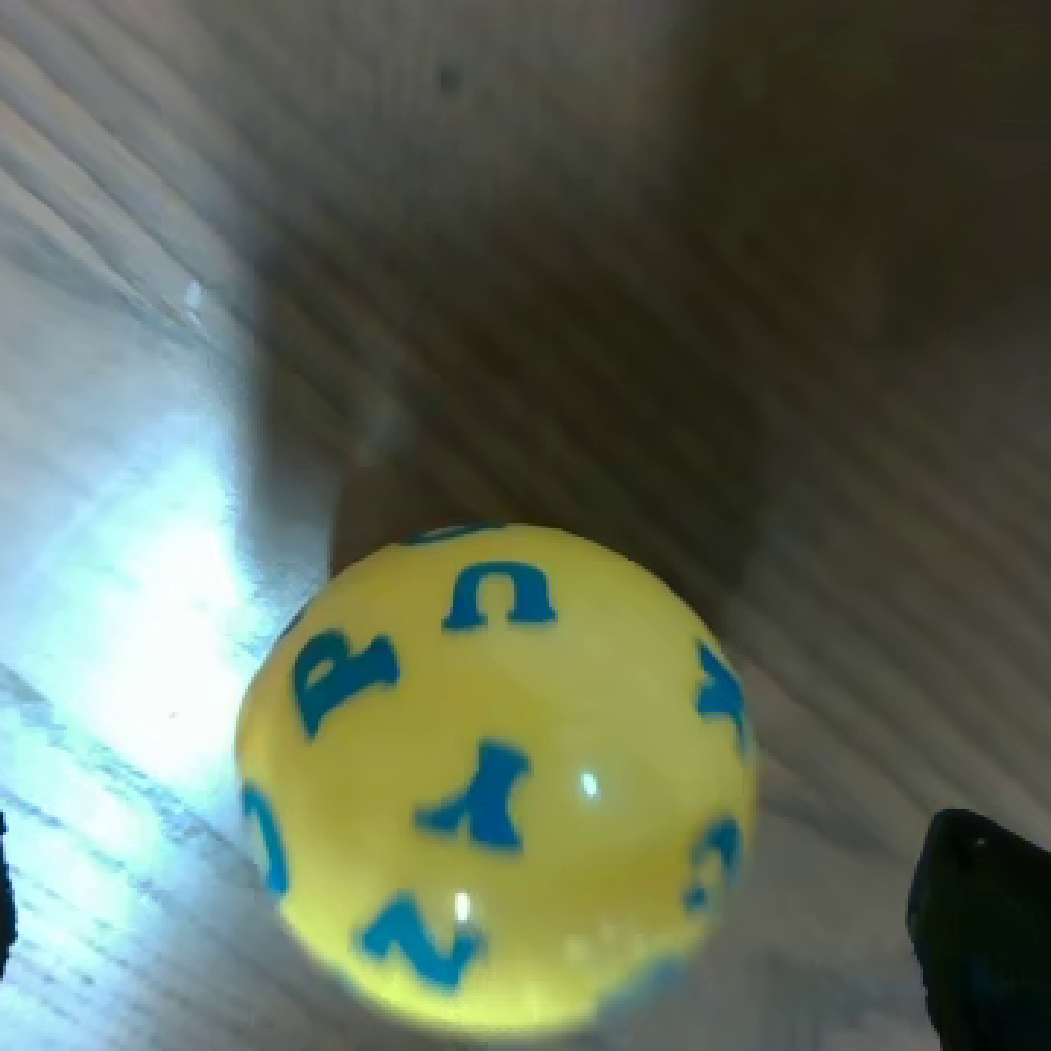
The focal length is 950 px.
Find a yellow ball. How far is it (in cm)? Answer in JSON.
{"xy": [494, 786], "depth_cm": 9.6}
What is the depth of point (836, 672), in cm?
15.9
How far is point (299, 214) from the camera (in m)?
0.139
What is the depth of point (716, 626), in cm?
15.7
